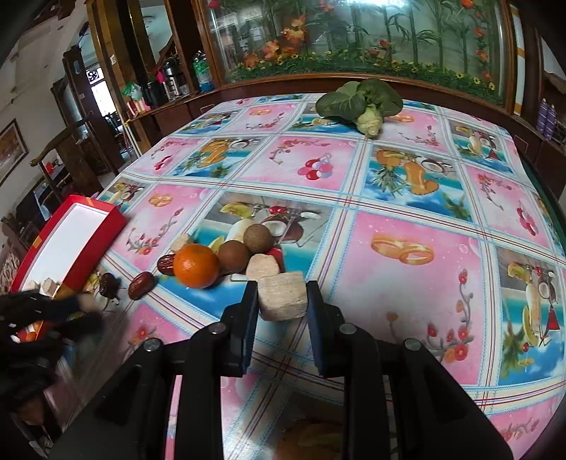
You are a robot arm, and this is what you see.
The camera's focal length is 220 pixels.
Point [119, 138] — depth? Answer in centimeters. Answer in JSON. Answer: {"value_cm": 267.4}
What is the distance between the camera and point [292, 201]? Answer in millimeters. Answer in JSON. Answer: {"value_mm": 208}
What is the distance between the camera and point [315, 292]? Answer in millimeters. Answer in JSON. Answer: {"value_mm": 107}
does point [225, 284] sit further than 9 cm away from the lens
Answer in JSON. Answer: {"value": true}
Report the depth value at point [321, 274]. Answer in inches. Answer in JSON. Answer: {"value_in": 5.9}
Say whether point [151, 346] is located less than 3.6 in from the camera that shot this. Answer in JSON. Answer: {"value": true}
